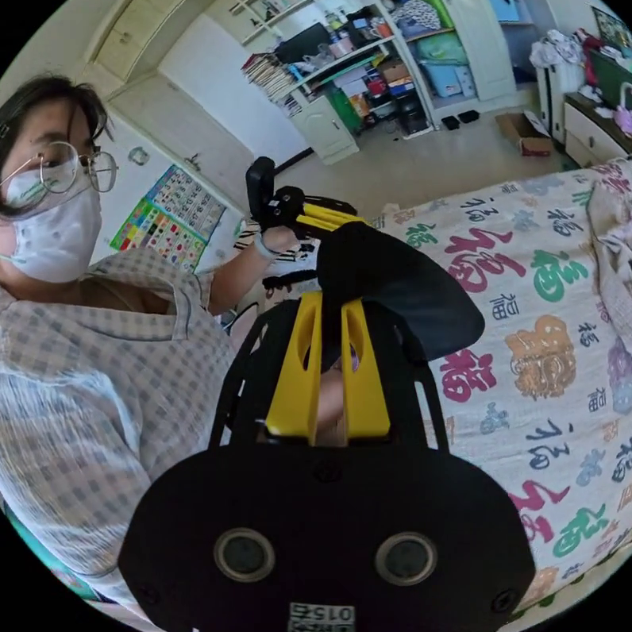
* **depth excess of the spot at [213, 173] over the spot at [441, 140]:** 571 millimeters
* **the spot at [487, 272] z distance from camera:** 433 millimeters
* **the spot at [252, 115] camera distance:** 1689 millimeters
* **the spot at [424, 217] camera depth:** 597 millimeters
